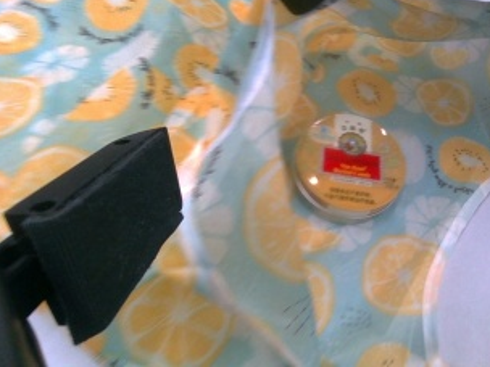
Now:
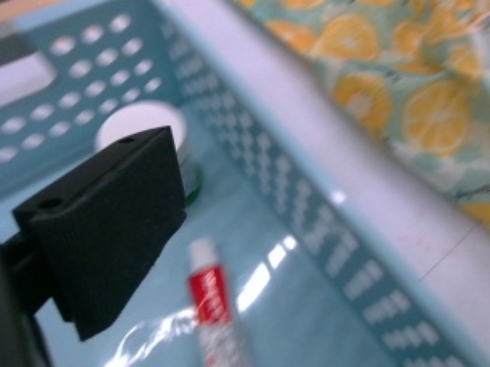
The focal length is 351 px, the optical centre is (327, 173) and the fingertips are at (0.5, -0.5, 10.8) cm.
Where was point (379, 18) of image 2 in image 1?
[106, 137]
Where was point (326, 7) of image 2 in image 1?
[33, 127]
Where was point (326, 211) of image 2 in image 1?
out of view
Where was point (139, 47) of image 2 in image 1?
out of view
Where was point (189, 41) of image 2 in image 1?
out of view
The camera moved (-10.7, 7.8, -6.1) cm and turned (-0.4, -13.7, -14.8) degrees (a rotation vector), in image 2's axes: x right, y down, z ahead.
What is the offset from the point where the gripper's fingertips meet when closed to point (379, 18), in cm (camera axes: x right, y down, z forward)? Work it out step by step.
In image 1: (106, 137)
Lens distortion: small
Corrected for the turn = (106, 137) rotated by (0.4, 13.7, 14.8) degrees = (223, 99)
Parallax in x = 223 − 379 = -156 px
Pixels from centre = 223 − 327 = -104 px
Depth = (focal length × move right − pixels from centre × move ahead) ÷ parallax = (351 × (-10.7) − (-104) × (-6.1)) ÷ (-156) = (-3755.7 − 634.4) ÷ (-156) = -4390.1 ÷ (-156) = 28.1 cm
Right of the camera = (x − centre x) × depth ÷ focal length = (379 − 327) × 28.1 ÷ 351 = 4.2 cm
Down from the camera = (y − centre y) × depth ÷ focal length = (18 − 173) × 28.1 ÷ 351 = -12.4 cm
Offset = (right, down, depth) − fingertips = (4.2, -12.4, 28.1) − (0.5, -0.5, 10.8) = (3.7, -11.9, 17.3) cm
Between the fingers? no
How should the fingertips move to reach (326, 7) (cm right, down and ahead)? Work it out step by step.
In image 1: (33, 127)
Lens distortion: small
Corrected for the turn = (33, 127) rotated by (0.4, 13.7, 14.8) degrees = (171, 78)
Parallax in x = 171 − 326 = -155 px
Pixels from centre = 171 − 327 = -156 px
Depth = (focal length × move right − pixels from centre × move ahead) ÷ parallax = (351 × (-10.7) − (-156) × (-6.1)) ÷ (-155) = (-3755.7 − 951.6) ÷ (-155) = -4707.3 ÷ (-155) = 30.4 cm
Right of the camera ≈ -0.1 cm
Down from the camera ≈ -14.6 cm
Offset = (right, down, depth) − fingertips = (-0.1, -14.6, 30.4) − (0.5, -0.5, 10.8) = (-0.6, -14.1, 19.6) cm
Between the fingers? no
